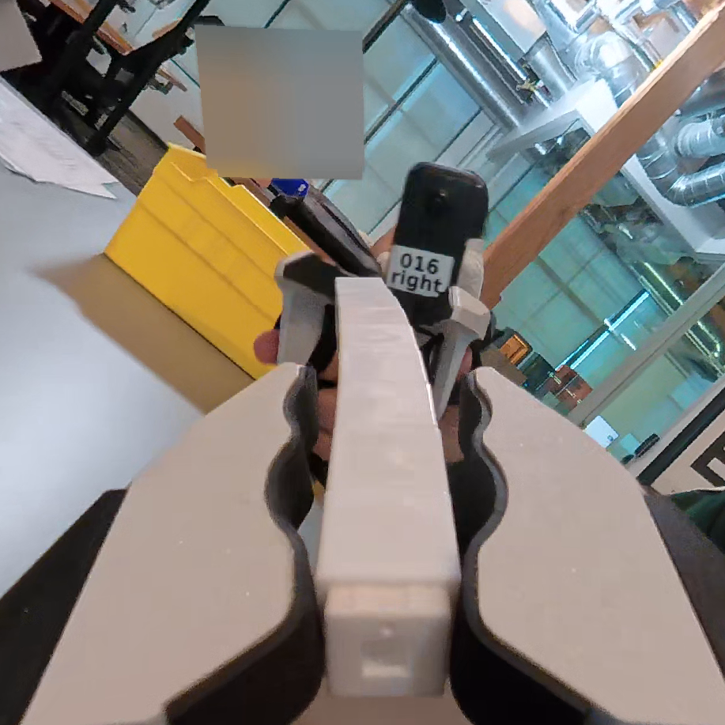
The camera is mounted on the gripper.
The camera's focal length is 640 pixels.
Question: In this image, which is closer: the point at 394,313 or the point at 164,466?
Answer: The point at 164,466 is the nearer one.

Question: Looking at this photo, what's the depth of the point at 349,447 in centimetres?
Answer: I'd estimate 11.0 centimeters.

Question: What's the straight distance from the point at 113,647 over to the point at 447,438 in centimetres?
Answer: That's roughly 28.8 centimeters.

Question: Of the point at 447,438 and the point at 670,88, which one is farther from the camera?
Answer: It's the point at 670,88.

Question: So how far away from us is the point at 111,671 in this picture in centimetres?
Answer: I'd estimate 6.7 centimeters.

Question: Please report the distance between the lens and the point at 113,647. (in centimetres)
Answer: I'd estimate 7.0 centimeters.

